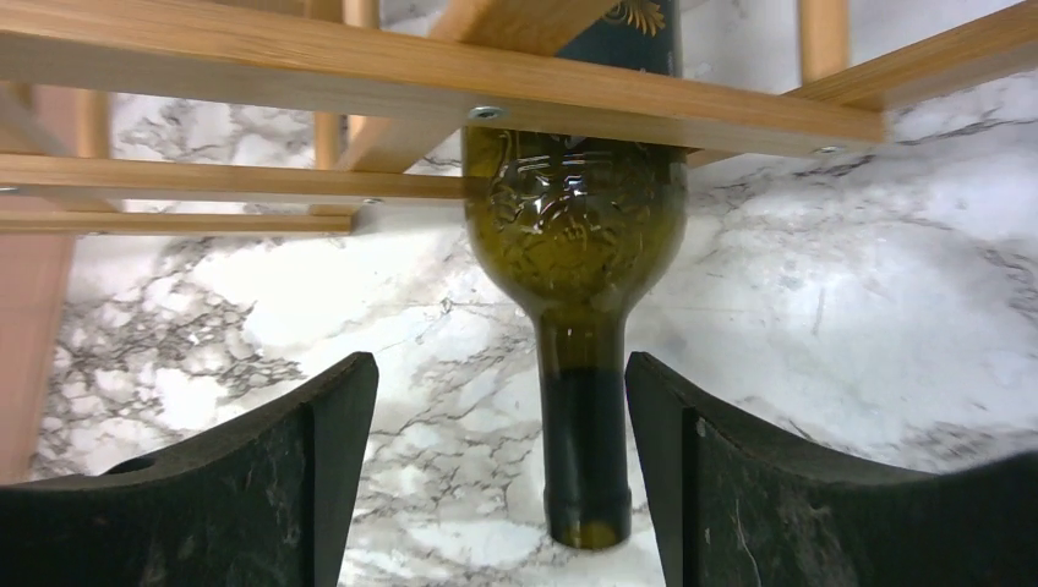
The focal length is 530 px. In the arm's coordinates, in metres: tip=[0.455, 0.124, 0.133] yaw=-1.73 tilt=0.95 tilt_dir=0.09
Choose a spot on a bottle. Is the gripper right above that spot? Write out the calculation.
Bottle: pixel (574, 220)
Where the gripper would land: (535, 356)
Offset right in the image ≈ 0.019 m
Offset up in the image ≈ 0.040 m
Image right, in the arm's axes = (cos(yaw), sin(yaw)) = (cos(-1.73), sin(-1.73)) = (-0.159, -0.987)
Image up, in the arm's axes = (-sin(yaw), cos(yaw)) = (0.987, -0.159)
Move = offset right * image right + offset up * image up = 0.019 * (-0.159, -0.987) + 0.040 * (0.987, -0.159) = (0.036, -0.025) m
New position = tip + move = (0.455, 0.124) + (0.036, -0.025) = (0.491, 0.099) m
Distance to move = sqrt(0.036^2 + (-0.025)^2) = 0.044 m
Lined up (within 0.02 m)? 0.044 >= 0.02, so no
